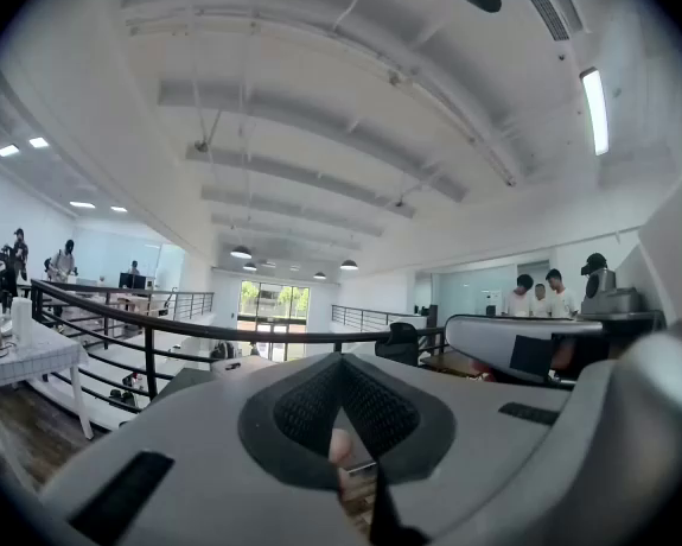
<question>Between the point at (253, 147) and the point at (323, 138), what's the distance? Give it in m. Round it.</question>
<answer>Just about 1.49 m.</answer>
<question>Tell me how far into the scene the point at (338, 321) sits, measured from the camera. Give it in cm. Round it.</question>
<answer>Roughly 721 cm.</answer>
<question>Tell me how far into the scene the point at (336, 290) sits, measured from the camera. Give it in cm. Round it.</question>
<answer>Estimated at 780 cm.</answer>
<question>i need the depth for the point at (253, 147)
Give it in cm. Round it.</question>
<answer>About 264 cm.</answer>
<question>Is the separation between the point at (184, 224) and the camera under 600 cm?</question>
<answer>Yes</answer>
